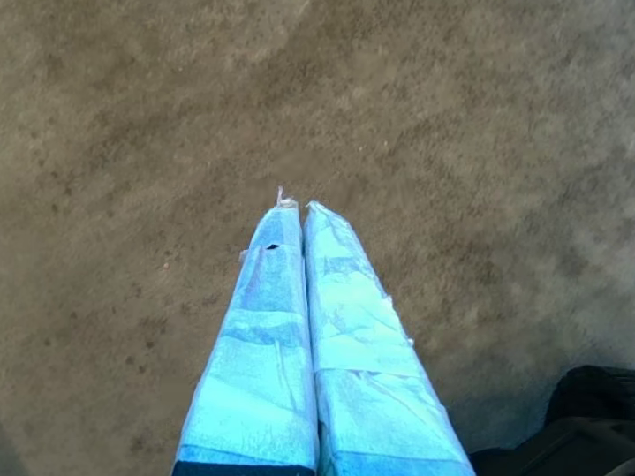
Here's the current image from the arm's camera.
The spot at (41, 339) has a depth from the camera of 52.7 cm.
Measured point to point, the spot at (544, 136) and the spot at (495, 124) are 4.8 cm apart.
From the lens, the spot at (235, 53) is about 53.2 cm away.
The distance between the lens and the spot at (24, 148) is 51.2 cm.
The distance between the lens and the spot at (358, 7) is 54.4 cm.
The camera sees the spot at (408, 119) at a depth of 55.8 cm.
